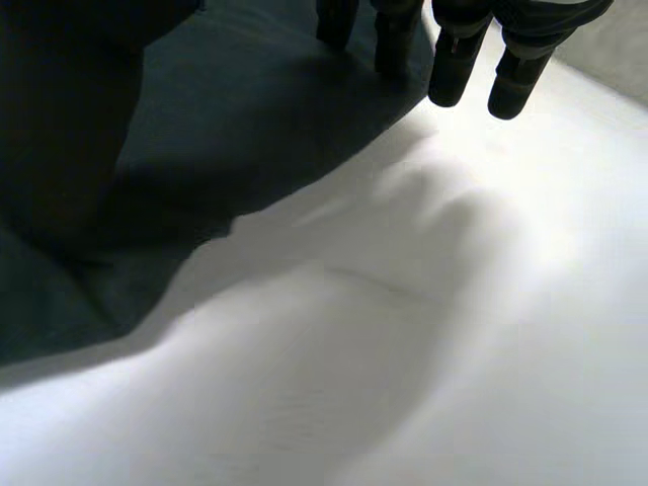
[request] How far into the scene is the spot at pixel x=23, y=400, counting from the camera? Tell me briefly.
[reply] The spot at pixel x=23, y=400 appears at a camera distance of 3.7 in.
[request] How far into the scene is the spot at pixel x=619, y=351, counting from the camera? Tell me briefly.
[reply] The spot at pixel x=619, y=351 appears at a camera distance of 6.3 in.
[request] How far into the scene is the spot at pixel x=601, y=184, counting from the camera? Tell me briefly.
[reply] The spot at pixel x=601, y=184 appears at a camera distance of 10.6 in.
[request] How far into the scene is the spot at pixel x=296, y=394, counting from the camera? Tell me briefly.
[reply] The spot at pixel x=296, y=394 appears at a camera distance of 4.4 in.
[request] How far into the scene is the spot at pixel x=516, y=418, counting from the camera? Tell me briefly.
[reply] The spot at pixel x=516, y=418 appears at a camera distance of 4.9 in.
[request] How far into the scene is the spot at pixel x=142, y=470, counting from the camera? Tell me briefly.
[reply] The spot at pixel x=142, y=470 appears at a camera distance of 3.5 in.
